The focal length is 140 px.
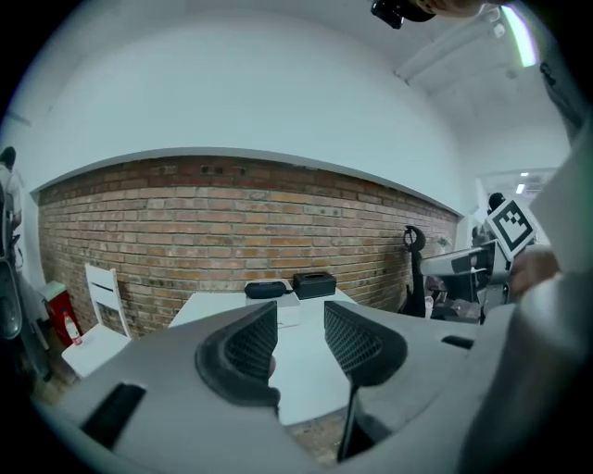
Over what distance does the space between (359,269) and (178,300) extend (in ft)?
3.608

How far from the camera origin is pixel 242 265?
0.660m

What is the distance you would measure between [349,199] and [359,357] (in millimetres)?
847

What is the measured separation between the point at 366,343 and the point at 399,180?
3.374ft

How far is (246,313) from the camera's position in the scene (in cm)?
8.7

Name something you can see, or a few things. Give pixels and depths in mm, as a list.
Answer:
- case (268, 289): 492 mm

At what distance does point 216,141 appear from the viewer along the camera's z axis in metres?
0.450

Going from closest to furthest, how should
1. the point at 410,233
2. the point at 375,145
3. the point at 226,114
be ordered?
the point at 226,114
the point at 375,145
the point at 410,233

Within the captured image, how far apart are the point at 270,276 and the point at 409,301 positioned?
0.993m

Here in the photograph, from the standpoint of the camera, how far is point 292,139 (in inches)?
21.24

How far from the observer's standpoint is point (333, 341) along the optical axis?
0.097 meters

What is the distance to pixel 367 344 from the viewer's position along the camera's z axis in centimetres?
6.3

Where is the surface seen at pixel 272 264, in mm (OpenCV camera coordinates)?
(-131, 151, 706)

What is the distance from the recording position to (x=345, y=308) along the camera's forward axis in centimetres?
9.6

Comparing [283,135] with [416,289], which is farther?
[416,289]

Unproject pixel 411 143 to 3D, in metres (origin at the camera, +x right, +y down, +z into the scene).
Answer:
(0.888, -0.716, 0.797)

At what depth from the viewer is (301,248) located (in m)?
0.745

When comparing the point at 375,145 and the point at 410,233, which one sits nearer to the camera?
the point at 375,145
